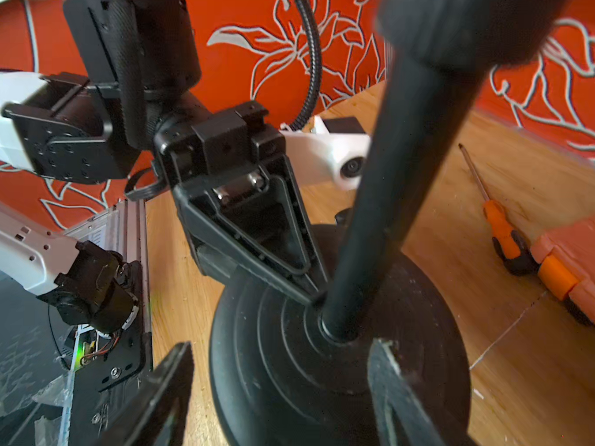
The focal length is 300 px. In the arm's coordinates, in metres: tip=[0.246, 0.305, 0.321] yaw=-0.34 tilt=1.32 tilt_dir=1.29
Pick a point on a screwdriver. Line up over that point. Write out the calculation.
Screwdriver: at (510, 243)
Going straight down, the gripper lands at: (302, 389)
Gap right in the image ≈ 0.234 m
Gap up in the image ≈ 0.204 m
Image right, in the arm's axes = (cos(yaw), sin(yaw)) = (cos(-0.34), sin(-0.34)) = (0.943, -0.333)
Image up, in the arm's axes = (-sin(yaw), cos(yaw)) = (0.333, 0.943)
Move = gap right × image right + gap up × image up = 0.234 × (0.943, -0.333) + 0.204 × (0.333, 0.943) = (0.289, 0.114) m
Target = tip + move = (0.246, 0.305) + (0.289, 0.114) = (0.535, 0.419) m
Distance to move = √(0.289² + 0.114²) = 0.311 m
Lined up to begin with (within 0.02 m)? 0.311 ≥ 0.02, so no
